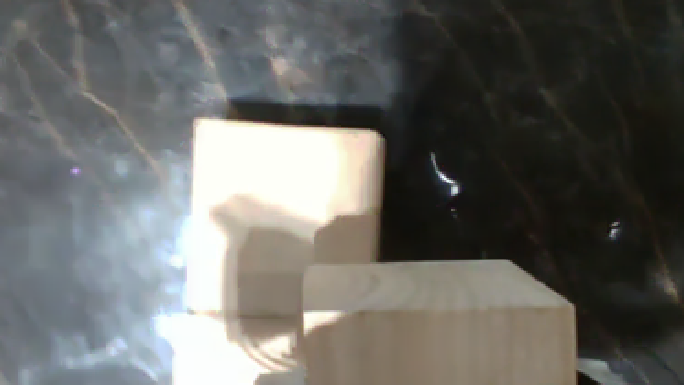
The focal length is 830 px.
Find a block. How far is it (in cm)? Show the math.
Pixel: (286, 180)
Opposite edges: (279, 317), (289, 126)
Span in the image = sqrt((289 - 279)^2 + (317 - 126)^2) = 191 px
Physical span: about 6.1 cm
Depth = focal length * physical span / span in the image = 830 * 6.1 / 191 = 26.5 cm
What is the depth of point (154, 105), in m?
0.320
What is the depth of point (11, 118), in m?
0.323
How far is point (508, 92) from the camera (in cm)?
31.4
